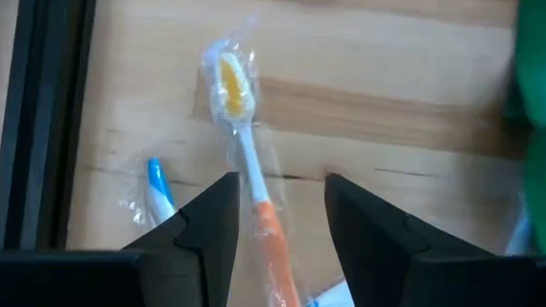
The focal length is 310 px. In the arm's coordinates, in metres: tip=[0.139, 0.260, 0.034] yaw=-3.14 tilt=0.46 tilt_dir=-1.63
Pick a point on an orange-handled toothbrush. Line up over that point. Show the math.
Orange-handled toothbrush: at (249, 167)
Where the gripper would land: (274, 187)
Gap right in the picture ≈ -0.011 m
Gap up in the picture ≈ 0.009 m
Picture right, in the arm's axes = (cos(yaw), sin(yaw)) = (cos(-3.14), sin(-3.14)) = (-1.000, -0.002)
Picture up, in the arm's axes = (-sin(yaw), cos(yaw)) = (0.002, -1.000)
Move = gap right * picture right + gap up * picture up = -0.011 * (-1.000, -0.002) + 0.009 * (0.002, -1.000) = (0.011, -0.009) m
New position = tip + move = (0.139, 0.260) + (0.011, -0.009) = (0.150, 0.251) m
Distance to move = sqrt(0.011^2 + (-0.009)^2) = 0.014 m
Lined up already (within 0.02 m)? 0.014 < 0.02, so yes
